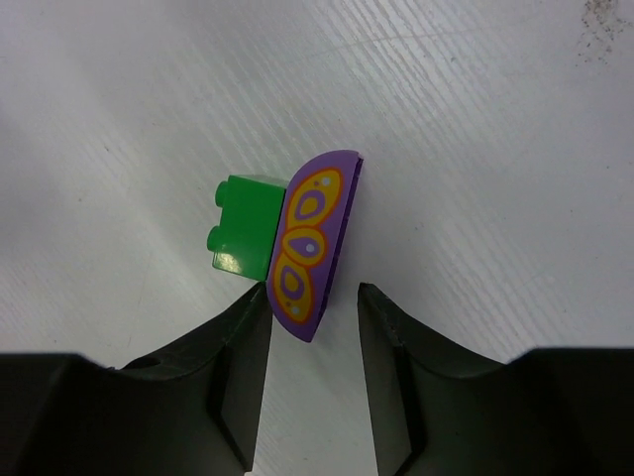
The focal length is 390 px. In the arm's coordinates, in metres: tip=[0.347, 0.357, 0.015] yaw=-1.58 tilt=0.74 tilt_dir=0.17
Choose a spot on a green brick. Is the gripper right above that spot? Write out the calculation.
Green brick: pixel (241, 242)
Where the gripper would land: (313, 291)
Gap right in the picture ≈ -0.019 m
Gap up in the picture ≈ 0.021 m
Picture right, in the arm's axes = (cos(yaw), sin(yaw)) = (cos(-1.58), sin(-1.58)) = (-0.009, -1.000)
Picture up, in the arm's axes = (-sin(yaw), cos(yaw)) = (1.000, -0.009)
Move = gap right × picture right + gap up × picture up = -0.019 × (-0.009, -1.000) + 0.021 × (1.000, -0.009) = (0.021, 0.019) m
Target = tip + move = (0.347, 0.357) + (0.021, 0.019) = (0.368, 0.376) m
Length of the move = √(0.021² + 0.019²) = 0.028 m
Lined up (within 0.02 m)? 0.028 ≥ 0.02, so no
